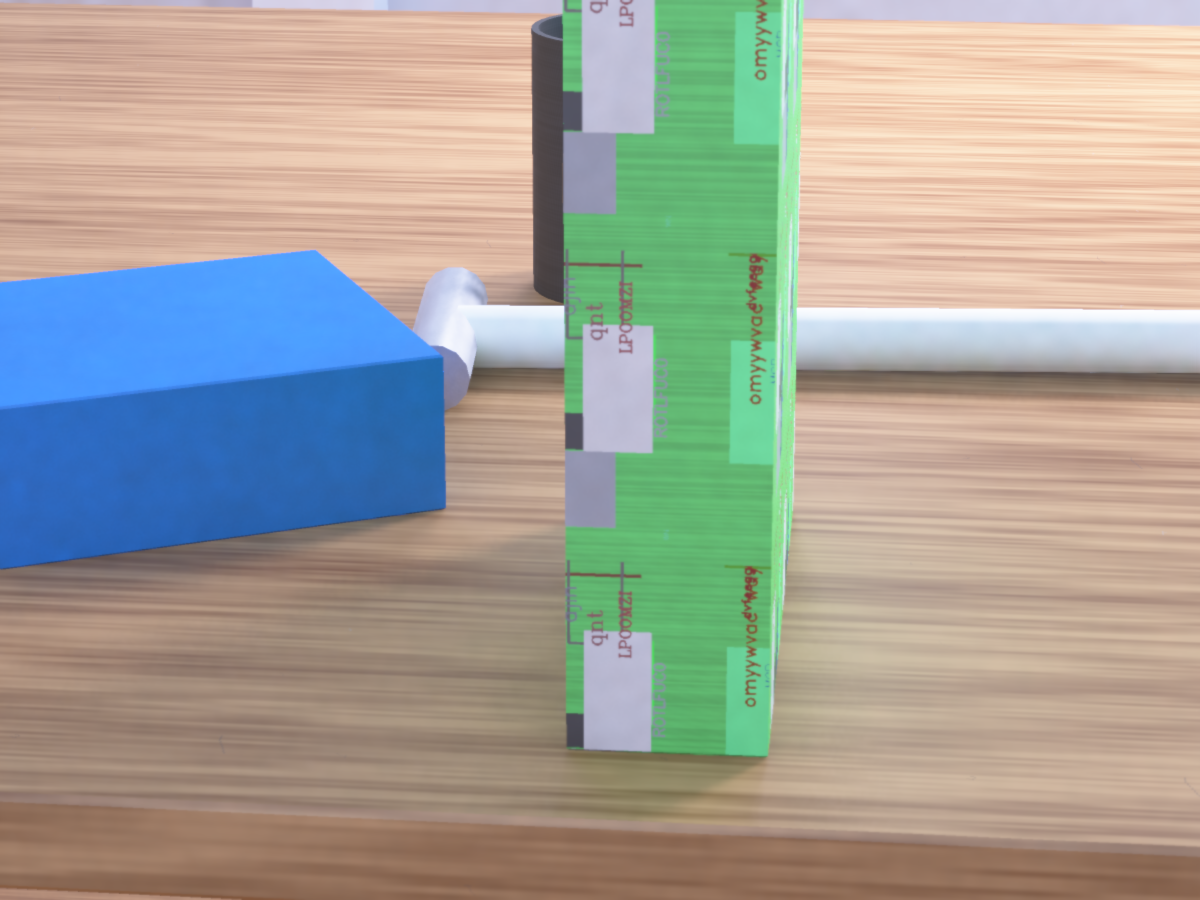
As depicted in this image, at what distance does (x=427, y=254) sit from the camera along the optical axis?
1.41 metres

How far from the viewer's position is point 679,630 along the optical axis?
2.892 ft

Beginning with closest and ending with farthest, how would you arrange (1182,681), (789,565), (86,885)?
(86,885) → (1182,681) → (789,565)

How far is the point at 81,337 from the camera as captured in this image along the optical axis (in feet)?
3.58

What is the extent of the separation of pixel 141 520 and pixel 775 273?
294 mm

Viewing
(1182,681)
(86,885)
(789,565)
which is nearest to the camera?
(86,885)

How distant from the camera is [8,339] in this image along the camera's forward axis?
1.09 meters

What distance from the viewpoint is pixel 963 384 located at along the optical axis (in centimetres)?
122.4

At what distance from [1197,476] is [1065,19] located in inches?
102.70

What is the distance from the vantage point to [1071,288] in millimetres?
1352

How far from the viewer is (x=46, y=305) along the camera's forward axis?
1.13 m

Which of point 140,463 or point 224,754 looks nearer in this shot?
point 224,754

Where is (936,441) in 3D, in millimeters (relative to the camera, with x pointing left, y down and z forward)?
(-125, -3, 1158)

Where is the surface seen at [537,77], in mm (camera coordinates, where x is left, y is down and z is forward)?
(26, -157, 1314)

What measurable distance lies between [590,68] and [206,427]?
26.8cm

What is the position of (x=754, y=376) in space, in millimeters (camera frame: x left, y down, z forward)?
(-43, -20, 855)

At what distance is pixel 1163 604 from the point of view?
1.00 metres

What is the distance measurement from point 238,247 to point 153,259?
0.04 meters

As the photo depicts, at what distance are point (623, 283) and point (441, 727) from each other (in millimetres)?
151

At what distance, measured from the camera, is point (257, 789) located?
34.37 inches

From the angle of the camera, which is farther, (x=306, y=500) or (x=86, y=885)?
(x=306, y=500)

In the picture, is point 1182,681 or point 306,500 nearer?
point 1182,681
